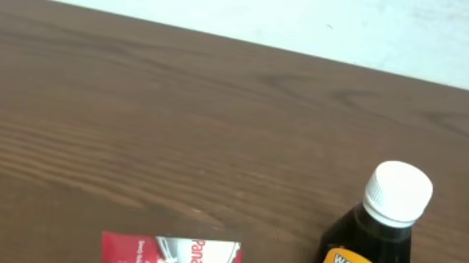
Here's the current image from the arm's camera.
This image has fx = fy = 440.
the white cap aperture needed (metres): 0.029
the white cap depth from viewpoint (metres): 0.214
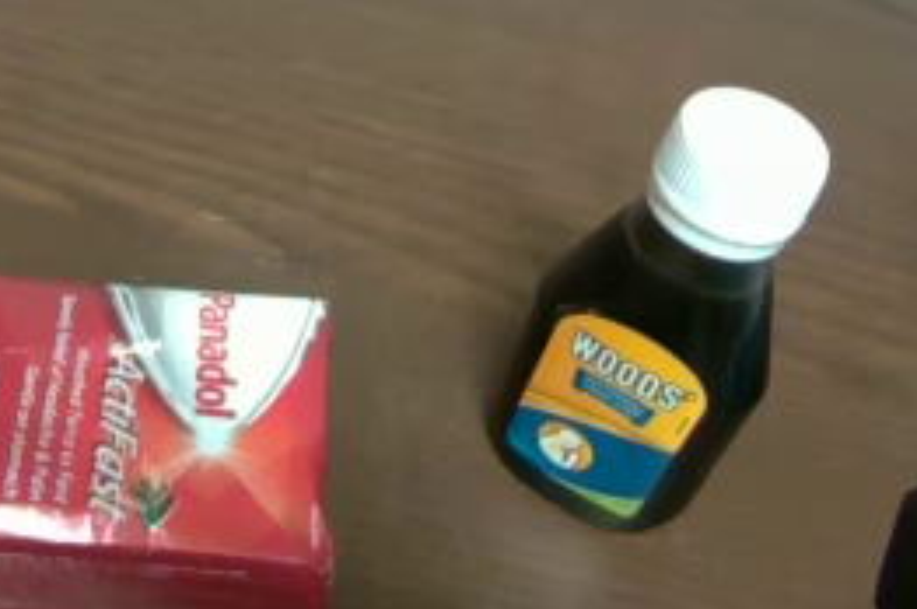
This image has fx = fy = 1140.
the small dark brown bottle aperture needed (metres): 0.047
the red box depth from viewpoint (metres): 0.233
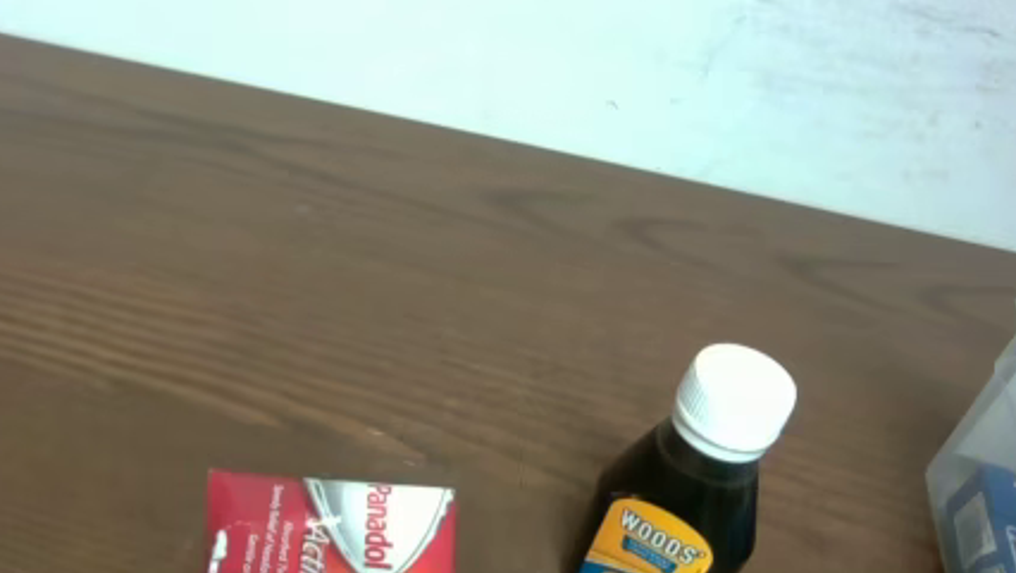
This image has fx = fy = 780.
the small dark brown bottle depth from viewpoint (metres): 0.248
